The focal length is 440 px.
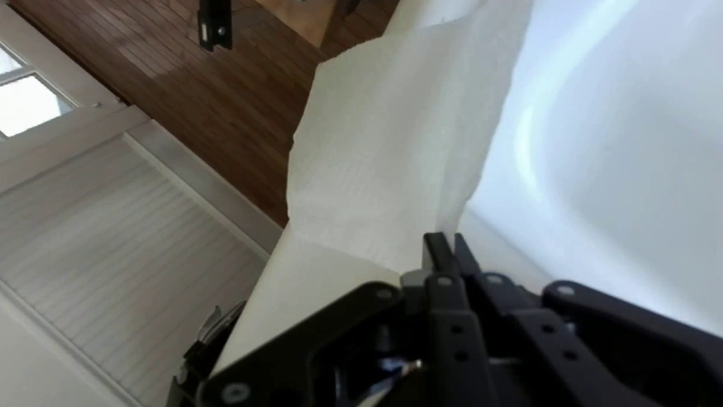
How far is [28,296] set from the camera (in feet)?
5.162

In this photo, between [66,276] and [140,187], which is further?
[140,187]

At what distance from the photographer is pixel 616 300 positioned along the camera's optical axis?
11.6 cm

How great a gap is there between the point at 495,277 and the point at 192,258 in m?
1.921

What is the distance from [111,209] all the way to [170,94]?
0.584 m

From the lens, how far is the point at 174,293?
5.790 feet

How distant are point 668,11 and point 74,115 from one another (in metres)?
2.356

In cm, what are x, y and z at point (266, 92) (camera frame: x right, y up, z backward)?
(-37.6, 43.7, -172.8)

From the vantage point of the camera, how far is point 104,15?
1962 mm

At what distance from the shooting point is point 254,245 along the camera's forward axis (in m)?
2.040

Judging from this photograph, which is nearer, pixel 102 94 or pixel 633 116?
pixel 633 116

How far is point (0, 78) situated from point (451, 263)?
262.4cm

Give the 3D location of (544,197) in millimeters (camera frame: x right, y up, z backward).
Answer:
(103, 3, -244)

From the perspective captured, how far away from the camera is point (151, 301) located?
1713 millimetres

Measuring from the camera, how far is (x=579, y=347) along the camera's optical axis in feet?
0.295

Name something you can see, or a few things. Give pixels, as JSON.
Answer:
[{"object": "sheet", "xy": [394, 134]}]

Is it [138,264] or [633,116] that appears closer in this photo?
[633,116]

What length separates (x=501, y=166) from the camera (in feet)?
0.792
